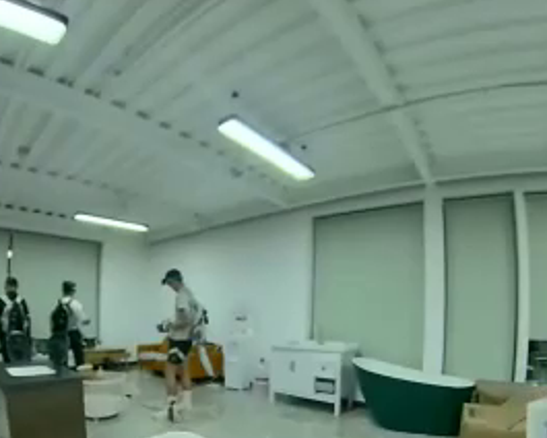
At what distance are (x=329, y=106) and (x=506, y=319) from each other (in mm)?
2797

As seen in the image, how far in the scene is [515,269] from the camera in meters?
2.871

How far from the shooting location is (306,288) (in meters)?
4.147

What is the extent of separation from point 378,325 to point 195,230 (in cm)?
347.8

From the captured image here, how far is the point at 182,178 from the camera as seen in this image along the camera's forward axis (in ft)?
13.627

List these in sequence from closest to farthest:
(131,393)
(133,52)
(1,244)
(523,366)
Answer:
(133,52)
(523,366)
(131,393)
(1,244)

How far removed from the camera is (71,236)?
206.07 inches

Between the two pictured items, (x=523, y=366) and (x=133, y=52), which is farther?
(x=523, y=366)

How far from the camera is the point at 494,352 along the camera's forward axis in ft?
8.994

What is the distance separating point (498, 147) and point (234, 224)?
378.7 centimetres

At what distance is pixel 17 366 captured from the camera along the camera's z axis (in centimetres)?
165.1

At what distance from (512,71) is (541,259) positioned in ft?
6.438

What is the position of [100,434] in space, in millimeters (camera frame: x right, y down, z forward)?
(-1625, 1840, 2134)

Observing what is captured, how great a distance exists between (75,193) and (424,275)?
4899 millimetres

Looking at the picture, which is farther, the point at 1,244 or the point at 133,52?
the point at 1,244

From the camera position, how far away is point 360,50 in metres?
1.884

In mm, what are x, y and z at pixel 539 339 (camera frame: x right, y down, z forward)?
(2803, 1051, 2489)

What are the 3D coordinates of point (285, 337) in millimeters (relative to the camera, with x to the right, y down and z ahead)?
(176, 1637, 4116)

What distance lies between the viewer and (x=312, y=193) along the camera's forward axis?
13.862 feet

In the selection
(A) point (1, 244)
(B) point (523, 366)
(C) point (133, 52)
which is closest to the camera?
(C) point (133, 52)

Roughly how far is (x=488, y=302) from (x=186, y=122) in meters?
3.582

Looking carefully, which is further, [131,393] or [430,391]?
[131,393]

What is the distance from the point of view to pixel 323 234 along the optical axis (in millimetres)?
4302
